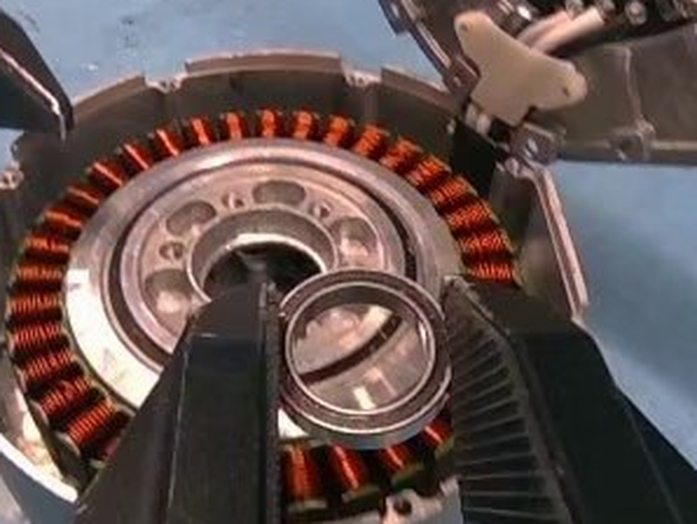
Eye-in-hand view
[INFO] distant one of the surface at (644, 454), the surface at (80, 162): The surface at (80, 162)
[INFO] shallower of the surface at (129, 214) and the surface at (218, 309): The surface at (218, 309)
[INFO] the surface at (288, 312) → the surface at (218, 309) length: 17 millimetres
[INFO] the surface at (653, 115) compared to the surface at (288, 312), nearer: The surface at (288, 312)
[INFO] the surface at (356, 125) depth (from camera): 173 millimetres
[INFO] the surface at (80, 162) distance from the surface at (653, 115): 95 millimetres
